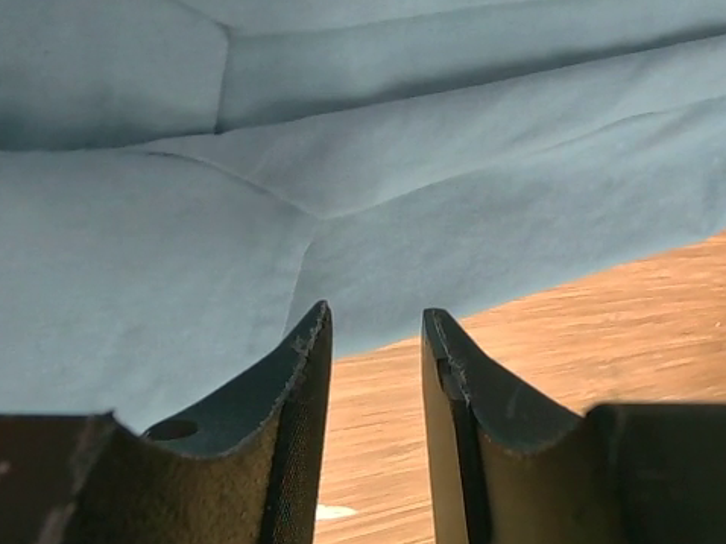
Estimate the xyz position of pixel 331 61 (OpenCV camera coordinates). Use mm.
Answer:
(-8, -58, 162)

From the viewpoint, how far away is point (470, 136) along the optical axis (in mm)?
183

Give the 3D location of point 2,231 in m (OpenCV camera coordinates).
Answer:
(-0.085, -0.010, 0.144)

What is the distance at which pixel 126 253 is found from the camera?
158 mm

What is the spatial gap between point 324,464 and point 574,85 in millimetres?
183

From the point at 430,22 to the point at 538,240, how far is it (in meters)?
0.098

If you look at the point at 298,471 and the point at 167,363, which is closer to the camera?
the point at 298,471

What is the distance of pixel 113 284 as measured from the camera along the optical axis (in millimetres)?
161

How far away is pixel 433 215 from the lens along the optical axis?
207 millimetres

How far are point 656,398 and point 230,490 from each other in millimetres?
348

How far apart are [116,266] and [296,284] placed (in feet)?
0.171

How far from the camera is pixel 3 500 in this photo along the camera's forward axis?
0.105 ft

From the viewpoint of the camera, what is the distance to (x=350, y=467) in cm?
27.1

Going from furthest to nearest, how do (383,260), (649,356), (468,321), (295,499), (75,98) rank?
(649,356), (468,321), (383,260), (75,98), (295,499)

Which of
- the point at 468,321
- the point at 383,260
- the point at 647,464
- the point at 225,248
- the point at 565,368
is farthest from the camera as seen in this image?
the point at 565,368

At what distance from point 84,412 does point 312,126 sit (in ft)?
0.348

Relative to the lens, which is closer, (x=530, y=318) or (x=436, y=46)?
(x=436, y=46)

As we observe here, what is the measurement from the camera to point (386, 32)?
6.40 inches

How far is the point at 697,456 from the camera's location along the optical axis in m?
0.032

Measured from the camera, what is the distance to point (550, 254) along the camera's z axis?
0.753 feet

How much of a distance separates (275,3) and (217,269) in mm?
73

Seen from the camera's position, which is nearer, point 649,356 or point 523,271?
point 523,271

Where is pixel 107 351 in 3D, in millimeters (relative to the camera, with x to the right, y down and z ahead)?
(-71, 22, 171)
